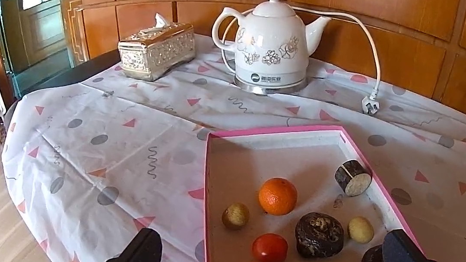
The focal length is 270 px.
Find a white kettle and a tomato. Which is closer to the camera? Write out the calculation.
White kettle: at (272, 47), depth: about 43.9 cm
Tomato: at (270, 247), depth: about 21.3 cm
Depths: 21.3 < 43.9
Closer to the camera: tomato
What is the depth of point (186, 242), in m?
0.23
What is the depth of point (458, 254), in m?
0.23
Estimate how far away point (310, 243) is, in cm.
21.9
